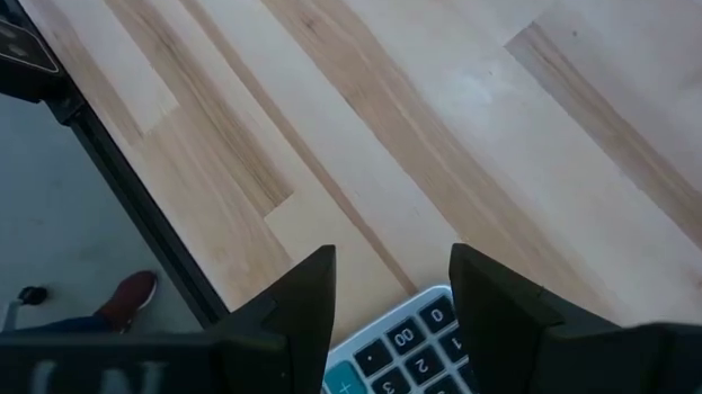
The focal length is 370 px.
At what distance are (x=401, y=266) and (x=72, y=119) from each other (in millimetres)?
255

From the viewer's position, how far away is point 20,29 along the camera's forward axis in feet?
0.823

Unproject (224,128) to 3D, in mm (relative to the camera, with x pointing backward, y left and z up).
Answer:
(-241, 83, 45)

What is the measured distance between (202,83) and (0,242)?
161.0cm

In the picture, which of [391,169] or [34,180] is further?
[34,180]

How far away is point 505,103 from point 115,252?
1377mm

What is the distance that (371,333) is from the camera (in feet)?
0.656

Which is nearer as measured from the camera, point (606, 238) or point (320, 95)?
point (606, 238)

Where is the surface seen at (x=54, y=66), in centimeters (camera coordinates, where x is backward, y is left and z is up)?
(-25.3, 20.7, 9.1)

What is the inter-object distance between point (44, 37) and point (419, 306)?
1.092ft

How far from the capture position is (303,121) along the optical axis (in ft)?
0.758

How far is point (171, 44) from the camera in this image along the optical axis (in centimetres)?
25.3

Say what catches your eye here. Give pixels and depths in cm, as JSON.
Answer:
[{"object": "grey calculator", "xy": [408, 347], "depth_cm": 19.4}]

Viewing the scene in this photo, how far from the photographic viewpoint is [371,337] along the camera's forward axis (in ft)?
0.655

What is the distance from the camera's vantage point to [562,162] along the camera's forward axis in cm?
20.0

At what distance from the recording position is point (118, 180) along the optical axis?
0.253 metres

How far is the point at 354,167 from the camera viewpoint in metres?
0.223
